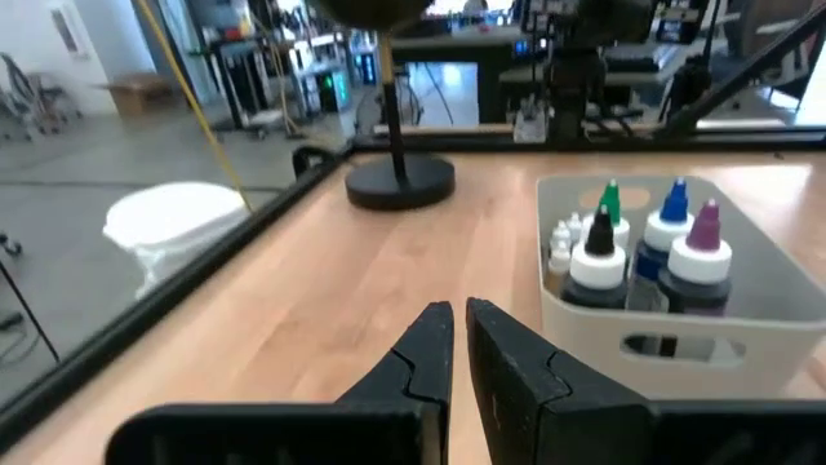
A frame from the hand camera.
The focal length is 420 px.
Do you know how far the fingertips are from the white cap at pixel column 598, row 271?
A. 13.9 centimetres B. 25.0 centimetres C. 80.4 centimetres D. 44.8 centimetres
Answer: A
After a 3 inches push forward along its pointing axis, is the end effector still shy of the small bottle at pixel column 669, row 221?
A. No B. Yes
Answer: B
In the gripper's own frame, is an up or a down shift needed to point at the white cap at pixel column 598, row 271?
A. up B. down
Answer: B
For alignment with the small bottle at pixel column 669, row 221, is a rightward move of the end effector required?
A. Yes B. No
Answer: A
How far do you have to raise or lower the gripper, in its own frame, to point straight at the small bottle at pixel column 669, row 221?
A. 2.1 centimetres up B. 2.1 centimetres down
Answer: B
